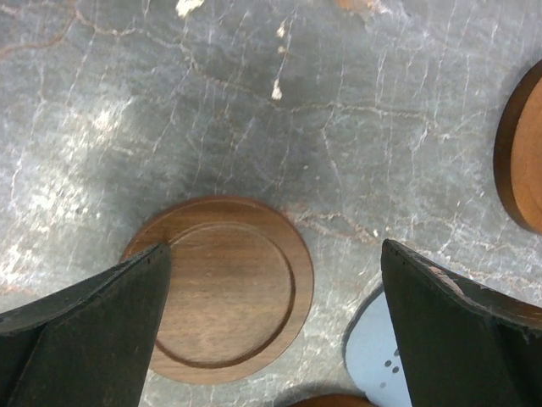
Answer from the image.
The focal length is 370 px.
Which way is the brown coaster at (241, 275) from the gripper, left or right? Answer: left
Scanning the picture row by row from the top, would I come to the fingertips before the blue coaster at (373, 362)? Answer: yes
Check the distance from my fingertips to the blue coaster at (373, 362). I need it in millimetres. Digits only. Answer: 102
